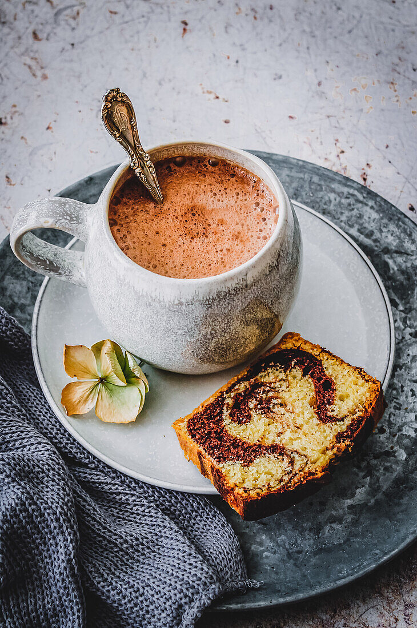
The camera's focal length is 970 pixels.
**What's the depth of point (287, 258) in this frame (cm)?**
Measured from the camera, point (287, 258) is 45.6 centimeters away.

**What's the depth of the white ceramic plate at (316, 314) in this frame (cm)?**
Measured from the camera, the white ceramic plate at (316, 314) is 51.8 centimeters away.

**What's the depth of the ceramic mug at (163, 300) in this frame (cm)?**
Measured from the camera, the ceramic mug at (163, 300) is 44.1 centimeters away.

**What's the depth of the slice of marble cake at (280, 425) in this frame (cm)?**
Measured from the camera, the slice of marble cake at (280, 425) is 48.1 centimeters away.

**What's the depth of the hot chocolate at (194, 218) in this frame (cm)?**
Measured from the camera, the hot chocolate at (194, 218) is 47.9 centimeters away.

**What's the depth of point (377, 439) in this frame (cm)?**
Measured from the camera, point (377, 439) is 50.0 centimeters away.

